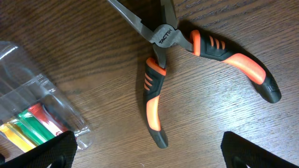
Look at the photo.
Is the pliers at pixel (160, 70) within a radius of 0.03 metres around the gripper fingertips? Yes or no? no
